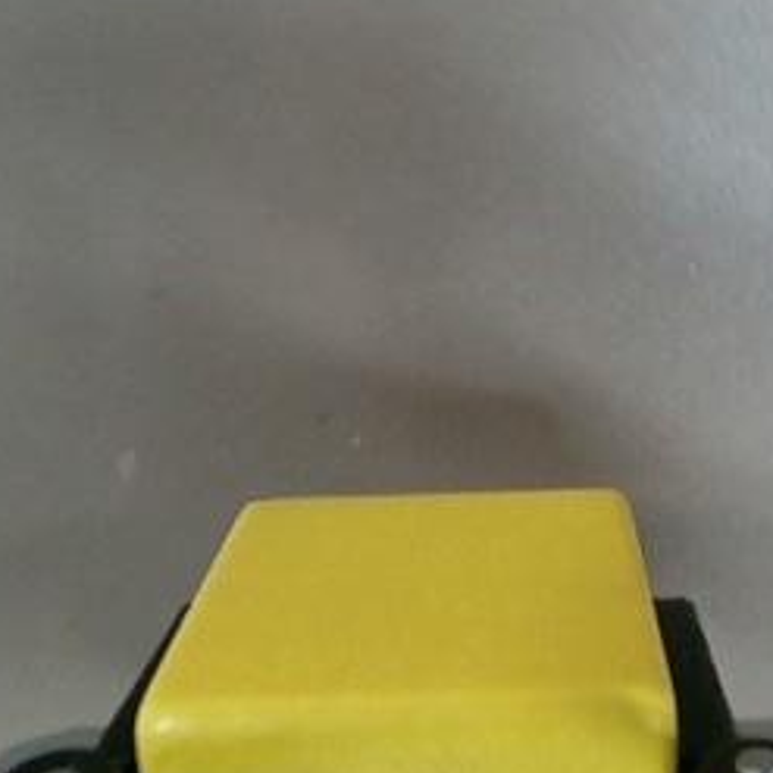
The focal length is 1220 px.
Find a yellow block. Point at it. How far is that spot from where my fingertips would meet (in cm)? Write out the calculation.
Where the fingertips would meet: at (438, 658), depth ~ 16.4 cm
Yellow block: at (408, 721), depth ~ 11.0 cm
Ahead = object depth - fingertip depth = 11.0 - 16.4 = -5.4 cm
Right of the fingertips ~ 0.1 cm
Down from the fingertips ~ -1.4 cm
Total distance = sqrt(ahead**2 + right**2 + down**2) = sqrt((-5.4)**2 + 0.1**2 + (-1.4)**2) = 5.6 cm
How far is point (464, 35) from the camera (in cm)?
17.9
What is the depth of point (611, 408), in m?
0.187
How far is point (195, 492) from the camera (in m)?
0.187
